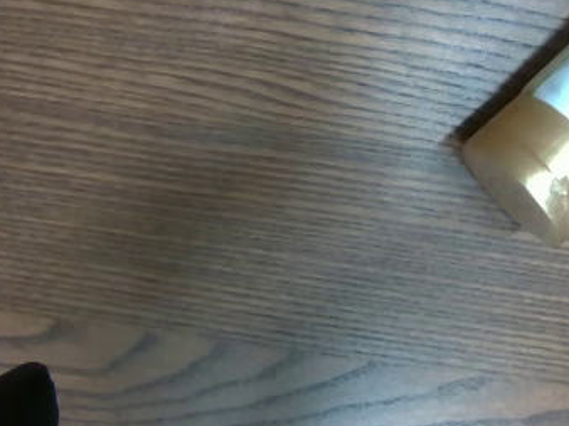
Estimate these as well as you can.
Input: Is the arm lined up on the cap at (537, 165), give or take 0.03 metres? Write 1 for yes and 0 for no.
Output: 0
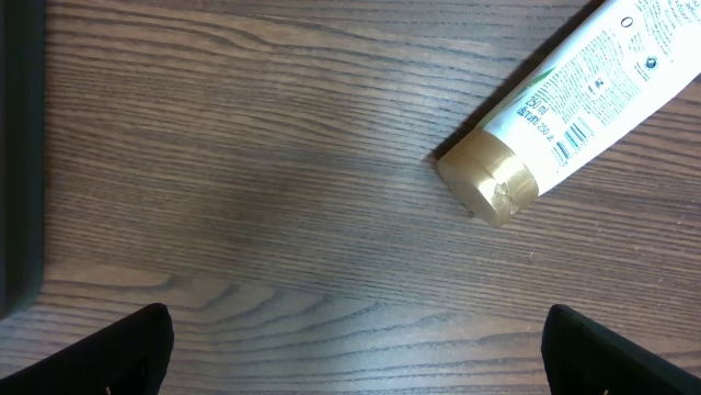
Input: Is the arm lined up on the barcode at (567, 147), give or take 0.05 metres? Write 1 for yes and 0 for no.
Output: 0
